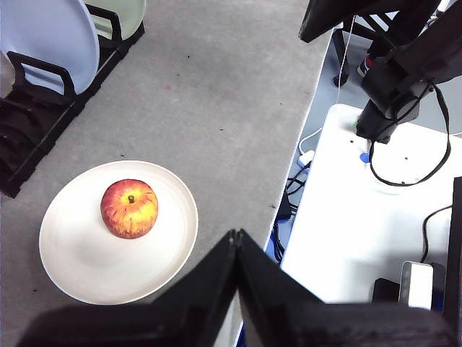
quick one: does the apple at pixel [128, 202] move right or left to get to the black plate rack at pixel [36, 113]?
left

Is the width of the apple at pixel [128, 202] over 10 cm? Answer yes or no.
no

Going by the picture alone, is the black plate rack at pixel [36, 113] up or down from the apple at pixel [128, 202]? One word.
up

